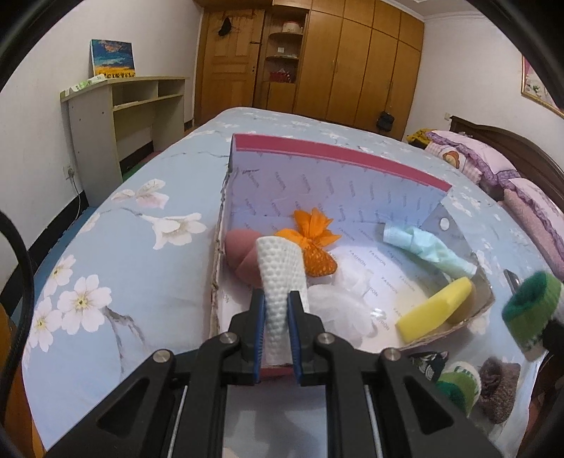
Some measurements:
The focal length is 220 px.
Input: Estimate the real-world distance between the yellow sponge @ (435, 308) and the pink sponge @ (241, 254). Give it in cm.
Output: Around 15.3 cm
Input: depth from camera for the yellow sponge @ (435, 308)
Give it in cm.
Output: Around 12.2 cm
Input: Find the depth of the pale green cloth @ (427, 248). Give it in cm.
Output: Around 18.7 cm
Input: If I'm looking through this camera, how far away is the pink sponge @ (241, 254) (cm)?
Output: Around 15.2 cm
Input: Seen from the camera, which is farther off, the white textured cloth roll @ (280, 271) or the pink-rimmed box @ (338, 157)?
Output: The pink-rimmed box
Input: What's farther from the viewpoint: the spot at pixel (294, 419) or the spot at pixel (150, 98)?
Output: The spot at pixel (150, 98)
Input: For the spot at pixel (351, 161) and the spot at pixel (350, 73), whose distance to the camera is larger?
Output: The spot at pixel (350, 73)
